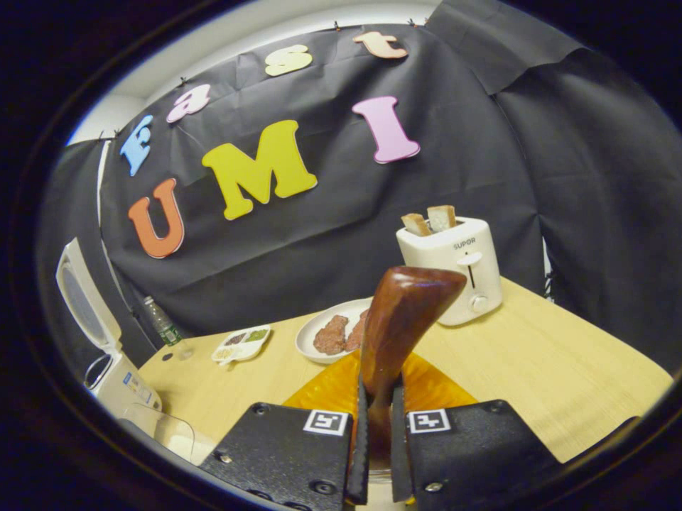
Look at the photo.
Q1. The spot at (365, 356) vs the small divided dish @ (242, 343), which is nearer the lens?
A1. the spot at (365, 356)

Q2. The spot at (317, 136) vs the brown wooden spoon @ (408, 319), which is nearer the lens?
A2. the brown wooden spoon @ (408, 319)

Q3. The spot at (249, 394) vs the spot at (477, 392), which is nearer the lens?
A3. the spot at (477, 392)

